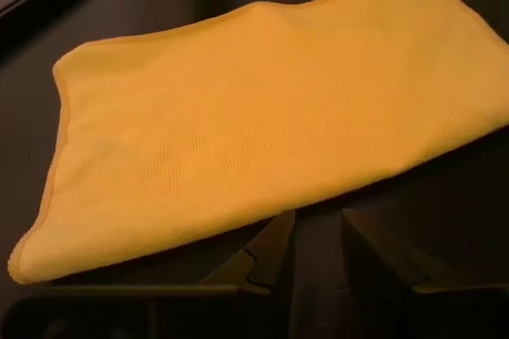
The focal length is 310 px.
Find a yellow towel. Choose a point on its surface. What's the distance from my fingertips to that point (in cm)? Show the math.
Where the fingertips would meet: at (319, 225), depth: about 11.0 cm
Yellow towel: at (241, 114), depth: about 19.4 cm
Ahead = object depth - fingertip depth = 19.4 - 11.0 = 8.4 cm
Right of the fingertips: about -4.1 cm
Down from the fingertips: about -5.6 cm
Distance = sqrt(ahead^2 + right^2 + down^2) = sqrt(8.4^2 + (-4.1)^2 + (-5.6)^2) = 10.9 cm
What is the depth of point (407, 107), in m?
0.177
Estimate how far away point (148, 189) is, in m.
0.168
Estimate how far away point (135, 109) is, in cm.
20.7
